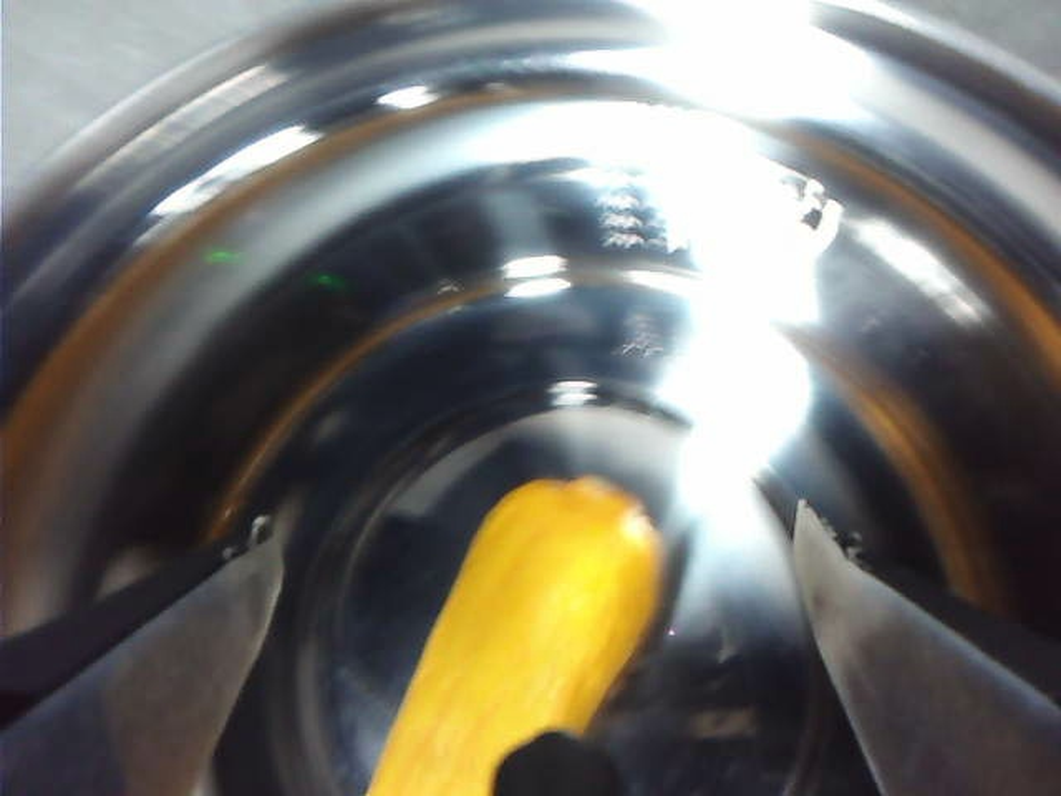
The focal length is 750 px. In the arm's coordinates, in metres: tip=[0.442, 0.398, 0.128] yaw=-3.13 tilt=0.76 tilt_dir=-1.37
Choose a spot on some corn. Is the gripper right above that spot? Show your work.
Corn: at (531, 639)
Where the gripper would land: (560, 559)
Offset right in the image ≈ -0.007 m
Offset up in the image ≈ -0.015 m
Image right, in the arm's axes = (cos(yaw), sin(yaw)) = (cos(-3.13), sin(-3.13)) = (-1.000, -0.012)
Image up, in the arm's axes = (-sin(yaw), cos(yaw)) = (0.012, -1.000)
Move = offset right × image right + offset up × image up = -0.007 × (-1.000, -0.012) + (-0.015) × (0.012, -1.000) = (0.007, 0.015) m
New position = tip + move = (0.442, 0.398) + (0.007, 0.015) = (0.449, 0.413) m
Length of the move = √(0.007² + 0.015²) = 0.017 m
Lined up (within 0.02 m)? 0.017 < 0.02, so yes
